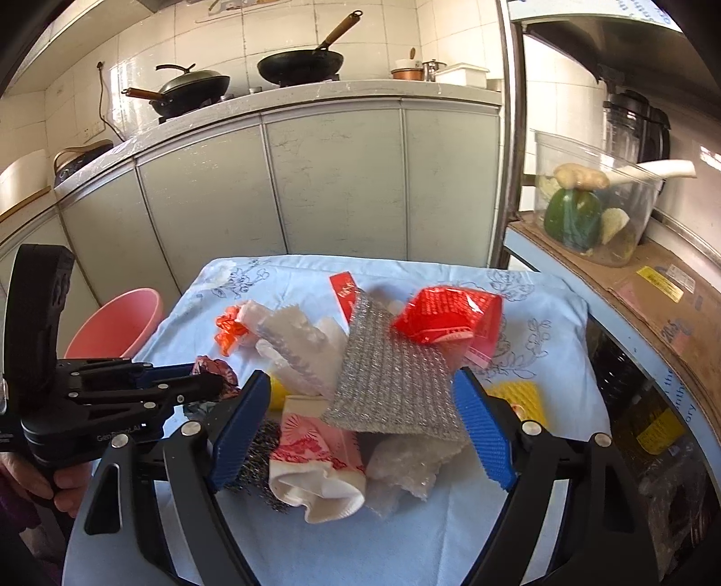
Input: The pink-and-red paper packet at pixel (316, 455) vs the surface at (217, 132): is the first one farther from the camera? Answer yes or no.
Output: no
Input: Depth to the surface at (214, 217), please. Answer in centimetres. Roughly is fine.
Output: 69
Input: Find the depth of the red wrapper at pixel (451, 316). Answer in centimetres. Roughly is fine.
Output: 20
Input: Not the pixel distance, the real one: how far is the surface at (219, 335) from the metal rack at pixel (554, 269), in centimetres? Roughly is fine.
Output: 43
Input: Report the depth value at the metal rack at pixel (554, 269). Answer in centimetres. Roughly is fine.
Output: 32
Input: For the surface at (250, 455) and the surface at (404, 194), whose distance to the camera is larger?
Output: surface at (404, 194)
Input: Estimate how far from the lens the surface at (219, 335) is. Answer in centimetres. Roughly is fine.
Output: 26
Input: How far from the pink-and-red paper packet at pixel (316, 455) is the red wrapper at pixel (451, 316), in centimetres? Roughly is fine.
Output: 14
